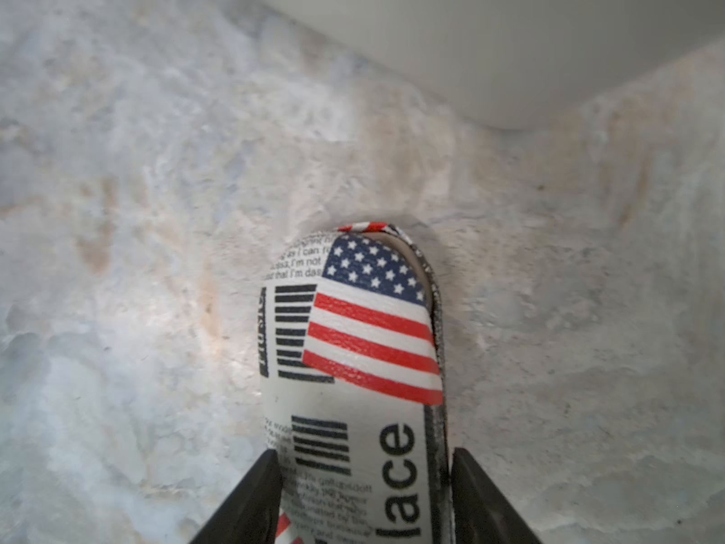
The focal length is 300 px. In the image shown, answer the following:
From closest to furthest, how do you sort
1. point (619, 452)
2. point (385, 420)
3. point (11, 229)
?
point (385, 420) → point (11, 229) → point (619, 452)

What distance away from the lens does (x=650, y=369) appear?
12.4 centimetres

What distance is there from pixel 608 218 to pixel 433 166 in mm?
71

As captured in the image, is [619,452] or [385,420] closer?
[385,420]

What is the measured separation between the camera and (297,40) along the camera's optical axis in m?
0.108

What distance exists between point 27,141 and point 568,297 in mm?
201

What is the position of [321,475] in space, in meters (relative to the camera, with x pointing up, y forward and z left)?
(-0.050, 0.077, 0.011)

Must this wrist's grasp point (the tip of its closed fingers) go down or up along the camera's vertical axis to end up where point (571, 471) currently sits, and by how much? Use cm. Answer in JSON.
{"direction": "down", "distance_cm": 2.3}

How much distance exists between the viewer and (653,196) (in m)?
0.119

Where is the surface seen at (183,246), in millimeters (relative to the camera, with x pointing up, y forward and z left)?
(8, 110, 64)

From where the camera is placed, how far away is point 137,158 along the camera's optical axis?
0.351 feet

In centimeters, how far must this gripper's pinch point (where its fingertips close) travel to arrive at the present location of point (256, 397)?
4.8

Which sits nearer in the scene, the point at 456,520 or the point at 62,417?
the point at 456,520

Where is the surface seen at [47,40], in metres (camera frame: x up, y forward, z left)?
(0.070, 0.103, 0.103)

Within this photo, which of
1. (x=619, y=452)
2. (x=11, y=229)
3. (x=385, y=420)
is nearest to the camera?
(x=385, y=420)

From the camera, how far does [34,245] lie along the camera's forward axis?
0.349 ft

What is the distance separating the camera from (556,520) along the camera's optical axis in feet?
0.414

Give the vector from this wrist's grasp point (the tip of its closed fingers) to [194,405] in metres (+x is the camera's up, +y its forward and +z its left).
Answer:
(0.008, 0.021, 0.064)

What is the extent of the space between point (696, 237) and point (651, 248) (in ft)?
0.061

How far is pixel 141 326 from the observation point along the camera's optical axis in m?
0.111

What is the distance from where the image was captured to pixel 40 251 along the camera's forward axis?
107mm

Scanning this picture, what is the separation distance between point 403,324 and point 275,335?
1.39 inches

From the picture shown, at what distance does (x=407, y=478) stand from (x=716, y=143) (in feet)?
0.528

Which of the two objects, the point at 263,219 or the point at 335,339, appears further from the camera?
the point at 263,219

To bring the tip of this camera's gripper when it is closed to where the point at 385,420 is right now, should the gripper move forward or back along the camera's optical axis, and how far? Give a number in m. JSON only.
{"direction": "back", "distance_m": 0.018}

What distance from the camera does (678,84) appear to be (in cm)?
11.7

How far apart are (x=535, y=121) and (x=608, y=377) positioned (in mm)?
99
